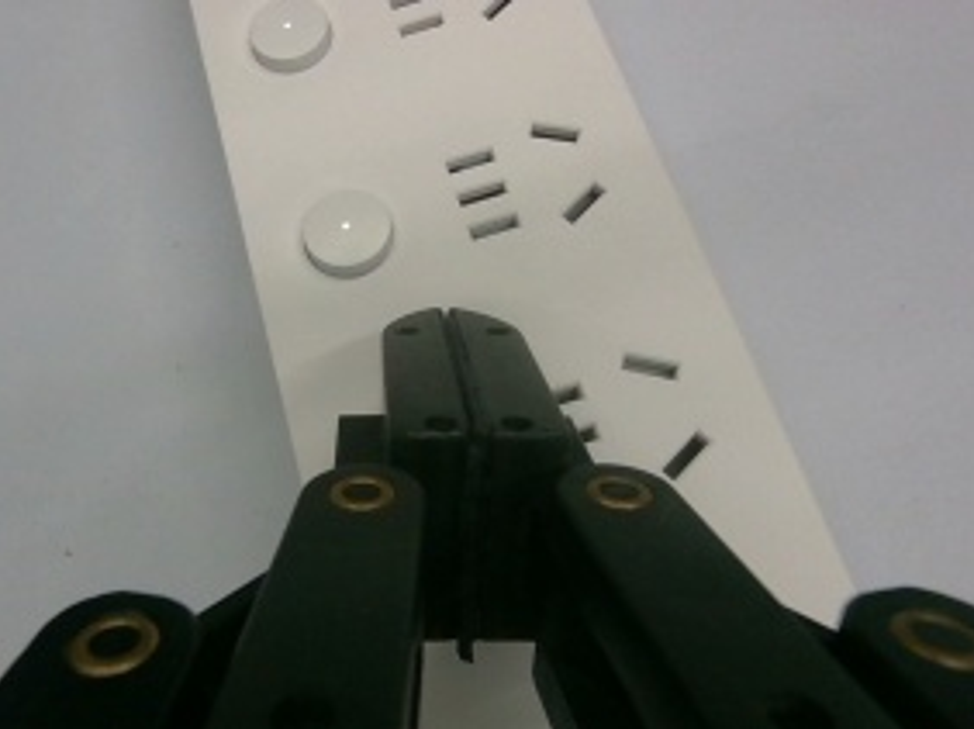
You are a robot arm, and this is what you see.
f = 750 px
1. How far off is the round button at 347,229 from whoever took this picture?
A. 0.13 m
B. 0.24 m
C. 0.44 m
D. 0.80 m
A
2. What's the distance to the power strip at 474,191 from the camera position?
A. 0.19 m
B. 0.13 m
C. 0.09 m
B
